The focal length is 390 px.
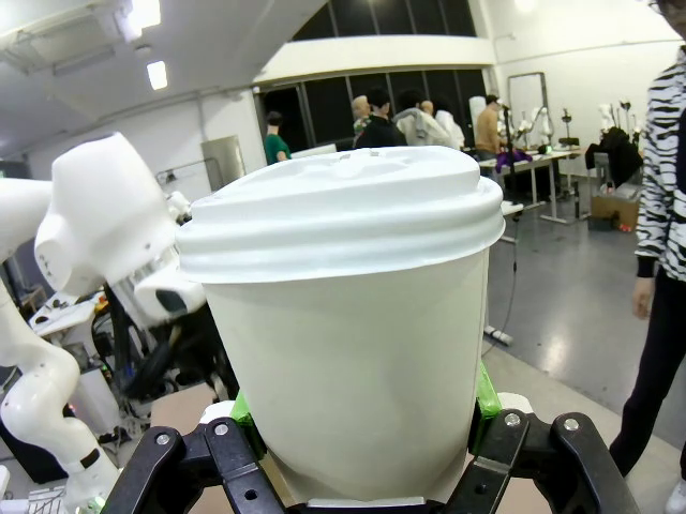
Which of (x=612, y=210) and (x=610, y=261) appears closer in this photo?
(x=610, y=261)

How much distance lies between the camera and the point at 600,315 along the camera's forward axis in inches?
90.69

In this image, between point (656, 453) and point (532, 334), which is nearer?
point (656, 453)

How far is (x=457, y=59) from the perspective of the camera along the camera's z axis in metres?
6.701

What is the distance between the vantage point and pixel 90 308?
1995 mm

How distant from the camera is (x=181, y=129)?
19.344 feet

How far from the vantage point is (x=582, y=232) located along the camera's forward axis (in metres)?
3.886

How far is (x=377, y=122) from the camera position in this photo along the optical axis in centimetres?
307.8

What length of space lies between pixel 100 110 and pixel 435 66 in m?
5.897

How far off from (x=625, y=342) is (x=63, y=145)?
298.43 inches

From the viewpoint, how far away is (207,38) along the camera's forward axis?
322.3 centimetres

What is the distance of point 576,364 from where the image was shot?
193.0cm

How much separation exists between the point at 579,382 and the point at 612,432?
1.367 feet

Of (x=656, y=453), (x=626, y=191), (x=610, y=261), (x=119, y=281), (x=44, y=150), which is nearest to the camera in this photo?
(x=119, y=281)

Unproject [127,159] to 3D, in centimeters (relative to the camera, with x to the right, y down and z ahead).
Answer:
(-18.8, -9.2, 29.4)

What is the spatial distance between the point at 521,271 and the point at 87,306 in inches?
134.93

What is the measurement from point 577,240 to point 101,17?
4755 millimetres

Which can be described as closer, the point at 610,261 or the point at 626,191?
the point at 610,261

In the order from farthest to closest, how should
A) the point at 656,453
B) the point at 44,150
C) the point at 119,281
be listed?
the point at 44,150, the point at 656,453, the point at 119,281

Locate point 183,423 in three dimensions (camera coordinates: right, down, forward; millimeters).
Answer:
(-364, 361, 789)

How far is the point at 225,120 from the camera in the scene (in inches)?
242.51

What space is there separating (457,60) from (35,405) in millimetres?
8022

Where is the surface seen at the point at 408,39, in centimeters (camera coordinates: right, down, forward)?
(121.9, -422.0, 636.2)
